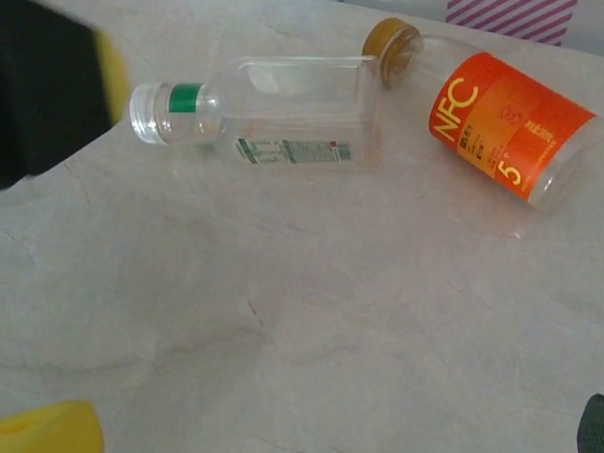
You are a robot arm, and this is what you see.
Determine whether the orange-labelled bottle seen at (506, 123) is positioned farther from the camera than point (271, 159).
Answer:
No
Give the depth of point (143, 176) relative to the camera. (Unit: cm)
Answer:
Its depth is about 35.6 cm.
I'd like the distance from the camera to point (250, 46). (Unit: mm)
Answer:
Somewhere near 392 mm.
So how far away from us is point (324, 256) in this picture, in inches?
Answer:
Roughly 12.0 in.
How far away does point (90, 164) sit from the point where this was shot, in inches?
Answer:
Around 14.6 in.
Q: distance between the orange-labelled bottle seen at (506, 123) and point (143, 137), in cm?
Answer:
roughly 23.0 cm
